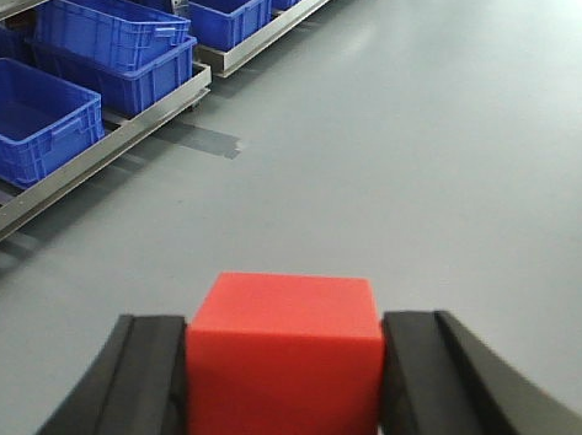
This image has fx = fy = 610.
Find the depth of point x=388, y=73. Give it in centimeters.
257.5 centimeters
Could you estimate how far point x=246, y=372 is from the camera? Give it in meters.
0.104 meters
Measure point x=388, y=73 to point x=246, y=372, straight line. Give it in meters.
2.587 meters
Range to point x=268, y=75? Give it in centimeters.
264.1 centimeters
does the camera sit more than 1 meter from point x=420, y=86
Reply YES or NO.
YES
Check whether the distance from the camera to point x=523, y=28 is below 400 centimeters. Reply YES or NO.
YES
